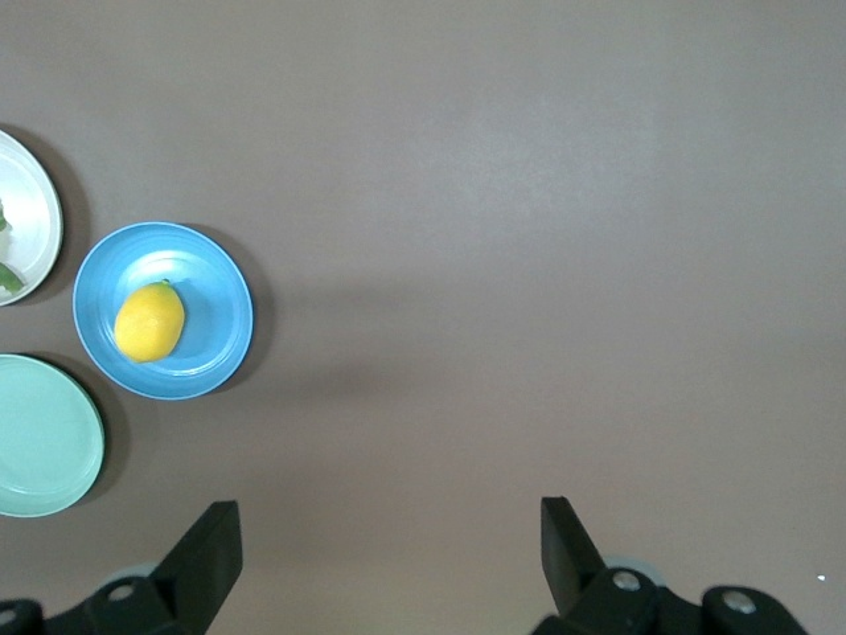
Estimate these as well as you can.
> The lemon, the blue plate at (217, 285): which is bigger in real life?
The blue plate.
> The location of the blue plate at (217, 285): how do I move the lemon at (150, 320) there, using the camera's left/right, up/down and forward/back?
46mm to the right, 39mm up, 55mm forward.
